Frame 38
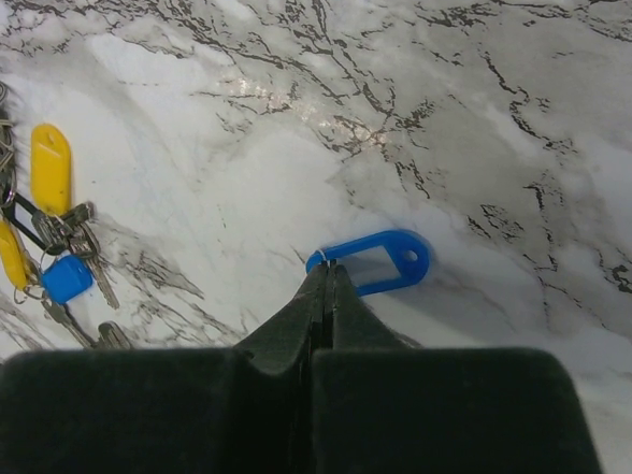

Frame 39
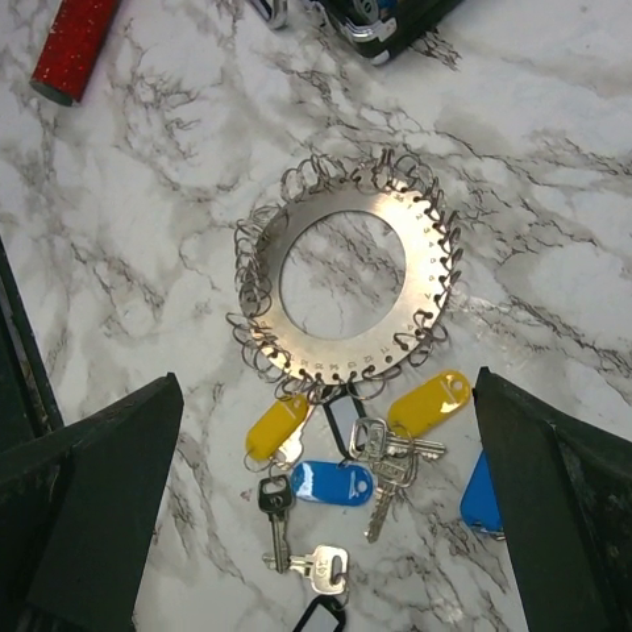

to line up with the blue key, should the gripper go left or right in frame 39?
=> Right
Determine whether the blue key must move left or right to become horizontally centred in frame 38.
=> Right
